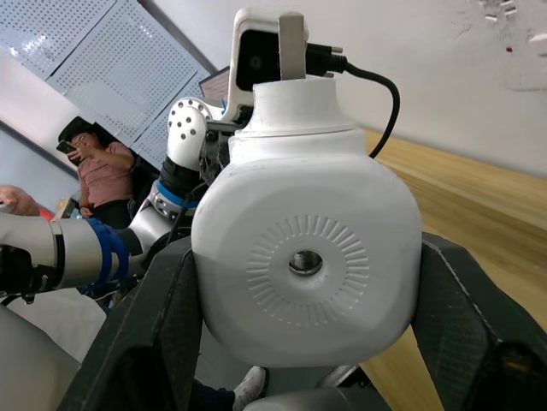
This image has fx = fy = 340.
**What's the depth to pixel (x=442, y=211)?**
16.6 inches.

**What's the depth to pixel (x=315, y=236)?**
3.1 inches.

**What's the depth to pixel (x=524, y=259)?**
13.1 inches.

